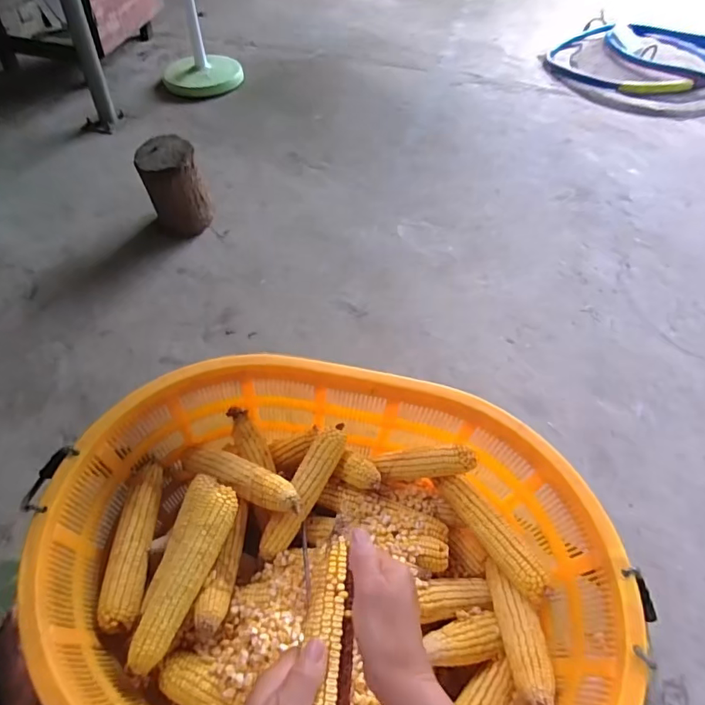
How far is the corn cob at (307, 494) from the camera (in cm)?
65.2
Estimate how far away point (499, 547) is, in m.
0.605
